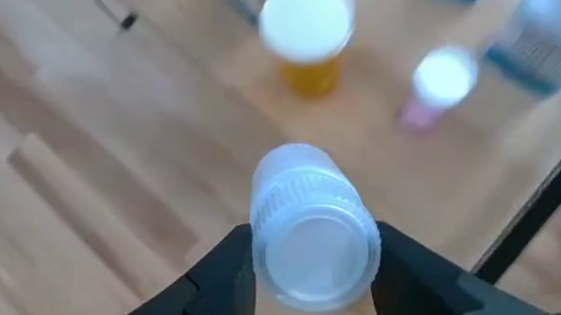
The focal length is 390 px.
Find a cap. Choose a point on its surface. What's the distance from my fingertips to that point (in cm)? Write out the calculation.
Where the fingertips would meet: at (314, 238), depth ≈ 10.9 cm
Cap: at (315, 234), depth ≈ 8.8 cm
Forward = object depth − fingertip depth = 8.8 − 10.9 = -2.1 cm
Right of the fingertips ≈ -0.2 cm
Down from the fingertips ≈ -0.4 cm
Straight-line distance = √(forward² + right² + down²) = √((-2.1)² + (-0.2)² + (-0.4)²) = 2.1 cm
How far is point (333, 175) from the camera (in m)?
0.110
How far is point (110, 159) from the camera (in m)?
0.420
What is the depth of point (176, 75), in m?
0.430
